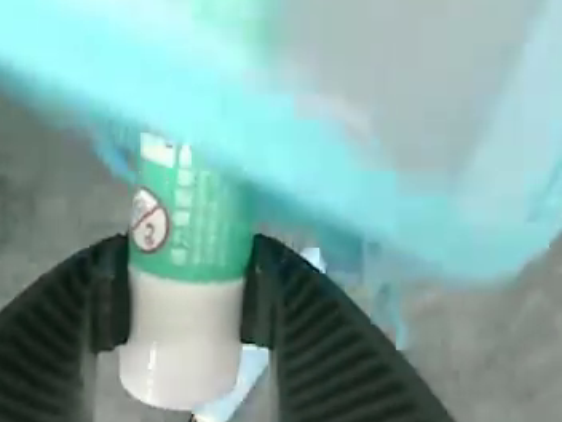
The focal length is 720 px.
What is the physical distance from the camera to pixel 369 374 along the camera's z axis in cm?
10.0

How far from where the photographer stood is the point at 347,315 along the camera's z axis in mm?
112

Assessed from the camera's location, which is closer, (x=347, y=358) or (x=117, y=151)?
(x=347, y=358)

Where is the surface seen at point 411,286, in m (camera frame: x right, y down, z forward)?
(0.039, 0.023, 0.225)

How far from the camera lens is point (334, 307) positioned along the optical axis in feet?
0.37

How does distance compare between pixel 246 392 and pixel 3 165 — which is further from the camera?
pixel 246 392

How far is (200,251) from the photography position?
0.382 feet

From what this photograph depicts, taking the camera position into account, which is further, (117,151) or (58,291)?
(117,151)

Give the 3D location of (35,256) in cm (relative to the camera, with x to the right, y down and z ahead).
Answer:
(-7.3, 1.4, 21.1)

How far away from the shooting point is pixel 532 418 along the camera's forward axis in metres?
0.25

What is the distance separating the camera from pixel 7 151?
197mm

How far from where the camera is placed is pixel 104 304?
113 mm

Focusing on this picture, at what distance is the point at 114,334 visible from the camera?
114 millimetres

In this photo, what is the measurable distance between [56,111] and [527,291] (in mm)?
150

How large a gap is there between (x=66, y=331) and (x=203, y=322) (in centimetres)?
2.6

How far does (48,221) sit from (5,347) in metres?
0.12

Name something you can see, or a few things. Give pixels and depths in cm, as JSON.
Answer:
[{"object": "green glue stick", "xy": [181, 218], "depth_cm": 11.4}]

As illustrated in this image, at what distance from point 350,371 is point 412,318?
0.13 meters
